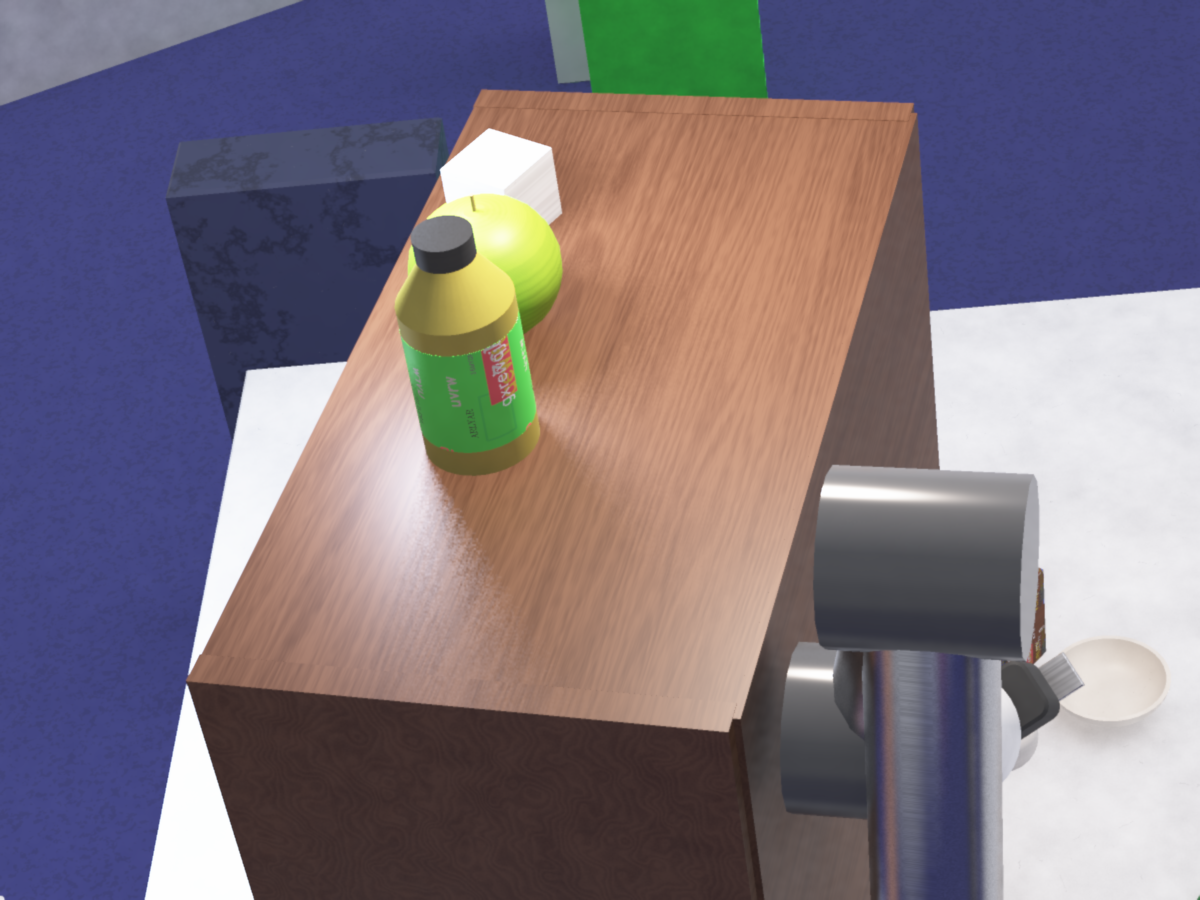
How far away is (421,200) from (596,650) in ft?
5.699

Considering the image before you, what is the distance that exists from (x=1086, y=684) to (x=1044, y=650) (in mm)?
44

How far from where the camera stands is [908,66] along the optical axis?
4176 mm

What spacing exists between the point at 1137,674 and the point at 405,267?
2.160ft

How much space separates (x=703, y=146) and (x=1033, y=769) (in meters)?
0.529

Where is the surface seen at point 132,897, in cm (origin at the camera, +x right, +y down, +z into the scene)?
(-51.7, 49.4, 308.7)

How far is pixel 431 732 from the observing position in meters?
1.275

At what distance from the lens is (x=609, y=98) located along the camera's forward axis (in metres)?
1.630

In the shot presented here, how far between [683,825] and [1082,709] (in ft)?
2.238

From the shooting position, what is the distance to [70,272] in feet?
13.248

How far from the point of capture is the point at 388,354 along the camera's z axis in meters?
1.468

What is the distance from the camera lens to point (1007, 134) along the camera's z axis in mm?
4007

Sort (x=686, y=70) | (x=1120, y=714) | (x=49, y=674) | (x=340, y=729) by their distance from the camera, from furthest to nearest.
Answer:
(x=686, y=70)
(x=49, y=674)
(x=1120, y=714)
(x=340, y=729)

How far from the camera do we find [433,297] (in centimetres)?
132.6

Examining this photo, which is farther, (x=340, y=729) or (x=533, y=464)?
(x=533, y=464)

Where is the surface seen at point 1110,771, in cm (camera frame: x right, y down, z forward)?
(33.8, 21.3, 185.1)

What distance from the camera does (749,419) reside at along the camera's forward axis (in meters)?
1.389

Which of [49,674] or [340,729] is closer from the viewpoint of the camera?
[340,729]

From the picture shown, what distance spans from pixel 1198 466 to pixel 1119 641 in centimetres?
21.6

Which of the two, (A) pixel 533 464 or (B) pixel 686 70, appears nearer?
(A) pixel 533 464

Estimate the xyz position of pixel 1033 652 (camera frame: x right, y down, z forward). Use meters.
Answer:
(0.299, 0.140, 1.928)

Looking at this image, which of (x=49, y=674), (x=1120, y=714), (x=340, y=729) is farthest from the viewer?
(x=49, y=674)

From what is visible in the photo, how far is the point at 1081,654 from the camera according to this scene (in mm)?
1917
